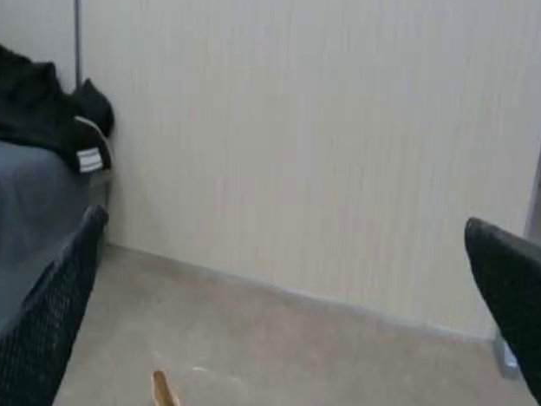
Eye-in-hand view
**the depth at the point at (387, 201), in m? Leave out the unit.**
1.178

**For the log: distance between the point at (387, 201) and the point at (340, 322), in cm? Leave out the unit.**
28.0

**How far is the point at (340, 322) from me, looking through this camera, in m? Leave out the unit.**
1.166

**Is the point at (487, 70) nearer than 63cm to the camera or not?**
no

